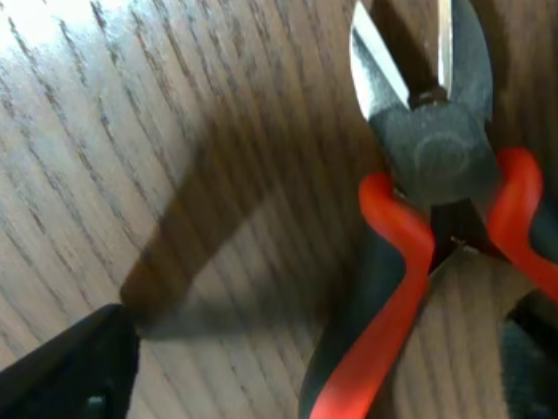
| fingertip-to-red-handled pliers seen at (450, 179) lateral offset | Right 1.8 centimetres |
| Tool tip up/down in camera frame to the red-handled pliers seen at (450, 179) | Up |
